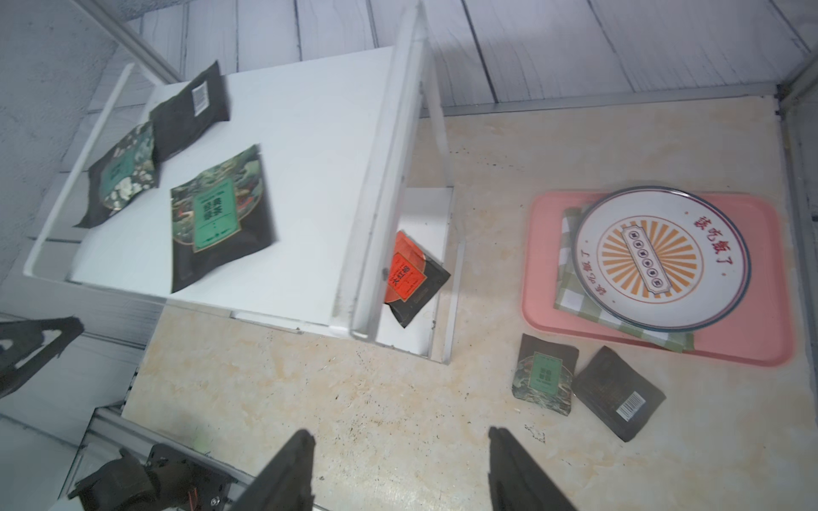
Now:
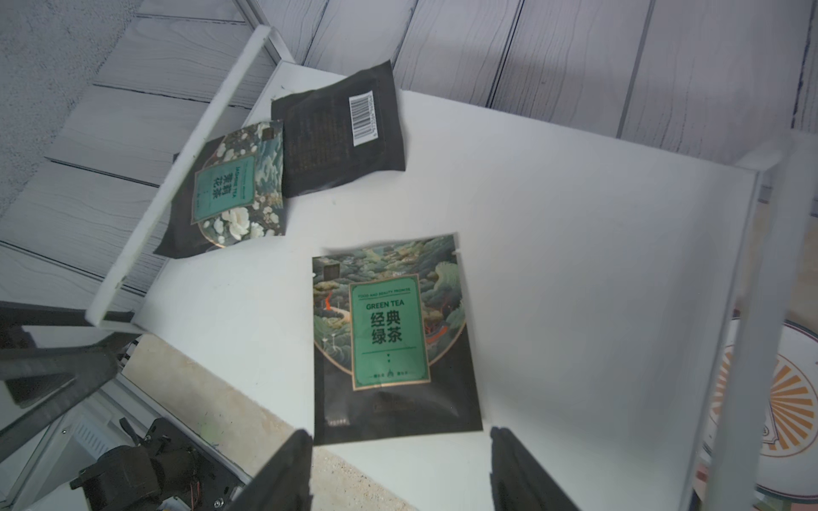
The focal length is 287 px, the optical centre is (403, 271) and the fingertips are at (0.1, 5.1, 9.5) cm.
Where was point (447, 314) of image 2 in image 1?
[252, 190]
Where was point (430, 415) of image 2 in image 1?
[243, 247]
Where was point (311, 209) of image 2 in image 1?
[174, 165]
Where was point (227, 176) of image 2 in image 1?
[118, 164]
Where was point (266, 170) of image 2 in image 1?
[141, 151]
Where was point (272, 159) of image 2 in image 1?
[145, 143]
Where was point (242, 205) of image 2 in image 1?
[126, 176]
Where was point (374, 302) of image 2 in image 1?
[206, 198]
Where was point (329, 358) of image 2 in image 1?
[181, 242]
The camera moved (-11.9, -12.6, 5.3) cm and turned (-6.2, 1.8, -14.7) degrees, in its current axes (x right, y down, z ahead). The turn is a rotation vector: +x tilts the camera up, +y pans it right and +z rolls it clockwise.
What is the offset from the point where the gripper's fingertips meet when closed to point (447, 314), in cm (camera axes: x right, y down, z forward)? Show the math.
Match in image 1: (252, 190)
Lens distortion: small
With the camera's turn undone = (252, 190) rotated by (6.2, -1.8, 14.7) degrees = (265, 114)
Shift in y = 114 - 314 = -200 px
Pixels from centre = 114 - 271 = -157 px
Depth = (focal length * move down - pixels from centre * move ahead) / shift = (287 * (-12.6) - (-157) * 5.3) / (-200) = (-3616.2 - (-832.1)) / (-200) = -2784.1 / (-200) = 13.9 cm
Right of the camera: about 2.1 cm
Down from the camera: about 1.9 cm
Offset = (right, down, depth) - fingertips = (2.1, 1.9, 13.9) - (0.1, 5.1, 9.5) = (2.0, -3.2, 4.4) cm
Between the fingers? no
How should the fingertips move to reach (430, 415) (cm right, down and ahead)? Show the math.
Match in image 1: (243, 247)
Lens distortion: small
With the camera's turn undone = (243, 247) rotated by (6.2, -1.8, 14.7) degrees = (243, 172)
Shift in y = 172 - 415 = -243 px
Pixels from centre = 172 - 271 = -99 px
Depth = (focal length * move down - pixels from centre * move ahead) / shift = (287 * (-12.6) - (-99) * 5.3) / (-243) = (-3616.2 - (-524.7)) / (-243) = -3091.5 / (-243) = 12.7 cm
Right of the camera: about 1.2 cm
Down from the camera: about 6.0 cm
Offset = (right, down, depth) - fingertips = (1.2, 6.0, 12.7) - (0.1, 5.1, 9.5) = (1.1, 0.9, 3.2) cm
Between the fingers? no
